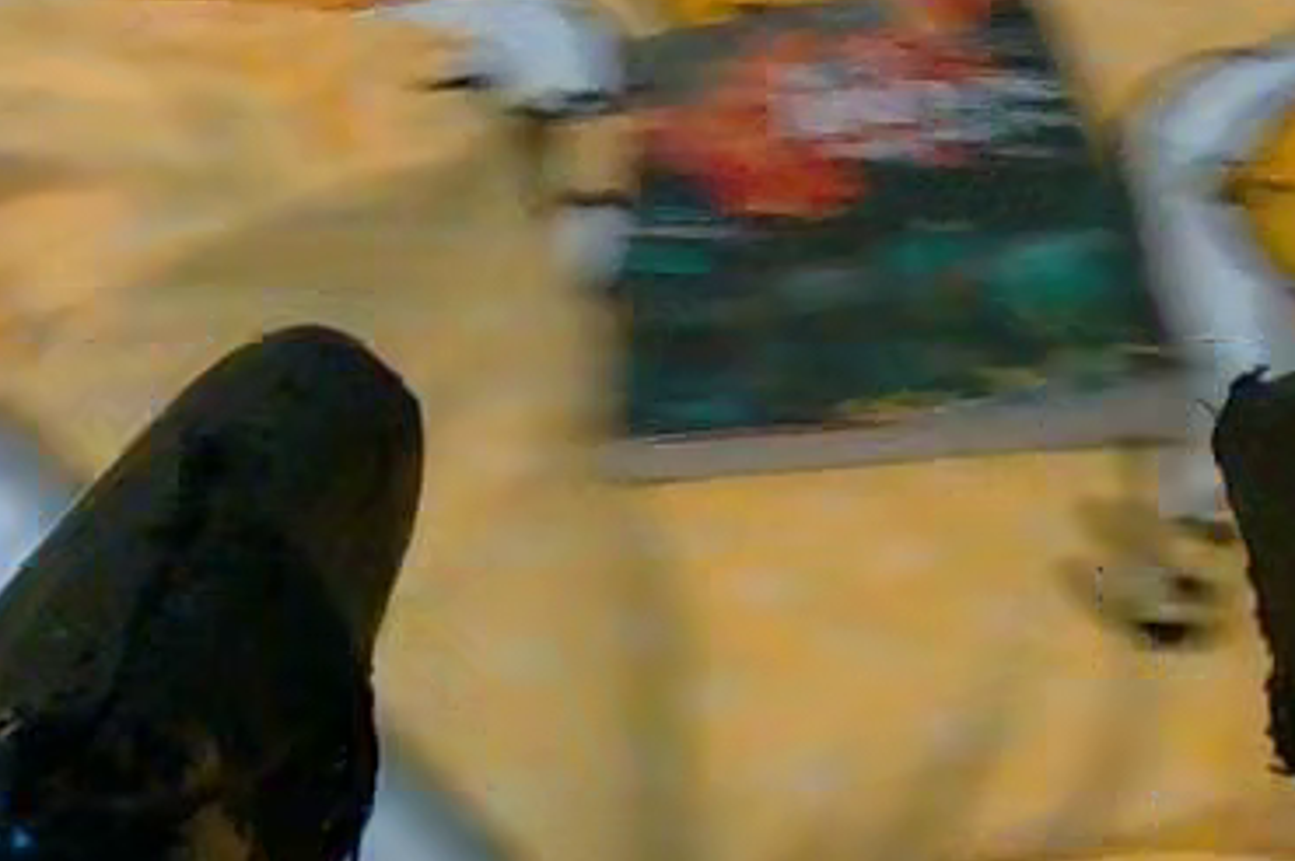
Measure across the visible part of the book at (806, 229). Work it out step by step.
True size ≈ 13.1 cm
Edge pixels: (627, 245), (1129, 203)
Size in the image = sqrt((1129 - 627)^2 + (245 - 203)^2) = 504 px
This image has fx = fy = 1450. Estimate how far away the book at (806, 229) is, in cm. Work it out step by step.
Distance = focal length * true size / size in the image = 1450 * 13.1 / 504 = 37.7 cm
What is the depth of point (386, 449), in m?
0.097
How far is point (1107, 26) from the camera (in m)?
0.448
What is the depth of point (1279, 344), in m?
0.327
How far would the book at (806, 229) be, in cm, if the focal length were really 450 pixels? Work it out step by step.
Distance = focal length * true size / size in the image = 450 * 13.1 / 504 = 11.7 cm
